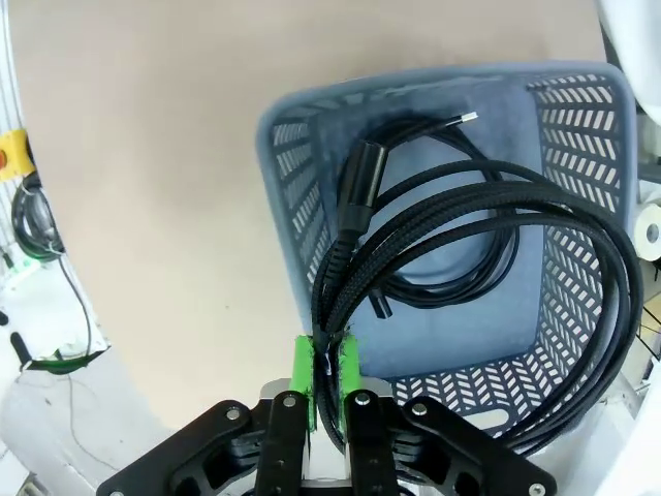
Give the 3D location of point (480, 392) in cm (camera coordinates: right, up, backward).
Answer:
(15.5, -14.0, -34.4)

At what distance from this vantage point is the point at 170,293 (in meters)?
0.371

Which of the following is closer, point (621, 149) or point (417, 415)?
point (417, 415)

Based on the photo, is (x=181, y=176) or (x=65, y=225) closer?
(x=181, y=176)

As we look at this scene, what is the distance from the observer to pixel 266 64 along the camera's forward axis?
27.6 cm

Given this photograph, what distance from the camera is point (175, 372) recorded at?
1.375ft

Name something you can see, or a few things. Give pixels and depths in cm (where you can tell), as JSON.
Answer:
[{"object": "chunky black plug", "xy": [359, 186]}, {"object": "basket", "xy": [578, 135], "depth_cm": 21.9}]

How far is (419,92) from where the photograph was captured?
274mm

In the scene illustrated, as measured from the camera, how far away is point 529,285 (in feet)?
1.122

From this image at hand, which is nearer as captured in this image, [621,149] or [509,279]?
[621,149]

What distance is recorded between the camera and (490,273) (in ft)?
1.057

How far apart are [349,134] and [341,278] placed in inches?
7.44

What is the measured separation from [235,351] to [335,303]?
294 millimetres

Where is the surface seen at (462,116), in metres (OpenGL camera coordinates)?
(0.102, 0.107, -0.262)

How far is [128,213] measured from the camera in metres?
0.336

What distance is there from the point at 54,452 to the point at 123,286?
3146mm

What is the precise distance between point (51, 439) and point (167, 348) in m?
2.917

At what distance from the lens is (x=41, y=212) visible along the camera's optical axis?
497mm
